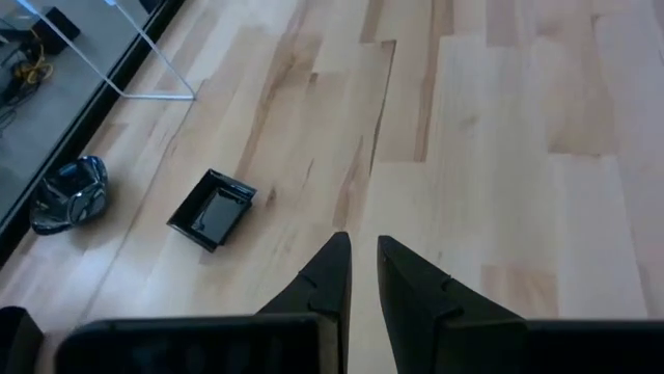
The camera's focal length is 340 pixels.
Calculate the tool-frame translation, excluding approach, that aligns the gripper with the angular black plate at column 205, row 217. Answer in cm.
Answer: Left by 12.4 cm, down by 6.8 cm.
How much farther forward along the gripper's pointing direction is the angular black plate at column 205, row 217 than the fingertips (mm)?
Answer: 172 mm.
